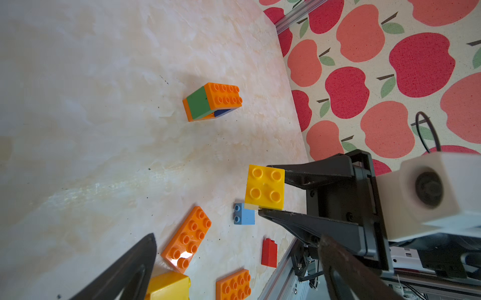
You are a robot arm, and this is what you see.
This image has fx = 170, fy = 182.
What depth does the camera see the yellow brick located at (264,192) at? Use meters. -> ~0.132 meters
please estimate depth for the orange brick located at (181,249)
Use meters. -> ~0.189 meters
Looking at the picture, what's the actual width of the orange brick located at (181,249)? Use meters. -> ~0.031 meters
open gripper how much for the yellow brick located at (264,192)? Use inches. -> ~1.2 inches
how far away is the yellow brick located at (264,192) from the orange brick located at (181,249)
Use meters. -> ~0.127 meters
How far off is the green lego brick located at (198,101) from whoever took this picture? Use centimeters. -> ~23.1 centimeters
